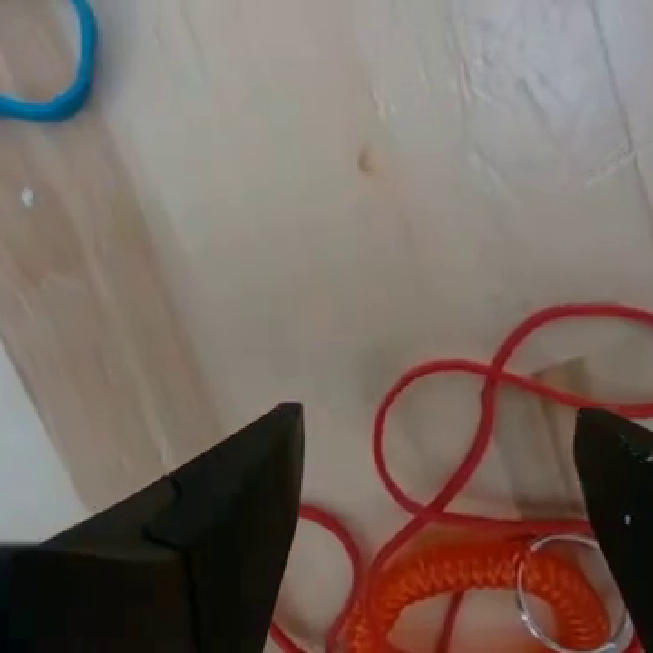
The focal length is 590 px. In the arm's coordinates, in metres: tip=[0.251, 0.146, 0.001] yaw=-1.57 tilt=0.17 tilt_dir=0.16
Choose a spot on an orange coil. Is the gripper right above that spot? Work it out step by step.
Orange coil: pixel (448, 568)
Spot straight below the gripper: (440, 404)
Error right in the image ≈ 0.002 m
Error up in the image ≈ -0.035 m
Image right, in the arm's axes = (cos(yaw), sin(yaw)) = (cos(-1.57), sin(-1.57)) = (0.001, -1.000)
Image up, in the arm's axes = (-sin(yaw), cos(yaw)) = (1.000, 0.001)
Move = error right * image right + error up * image up = 0.002 * (0.001, -1.000) + (-0.035) * (1.000, 0.001) = (-0.035, -0.002) m
Target = tip + move = (0.251, 0.146) + (-0.035, -0.002) = (0.216, 0.144) m
Length of the move = sqrt((-0.035)^2 + (-0.002)^2) = 0.035 m
Lined up (within 0.02 m)? 0.035 >= 0.02, so no
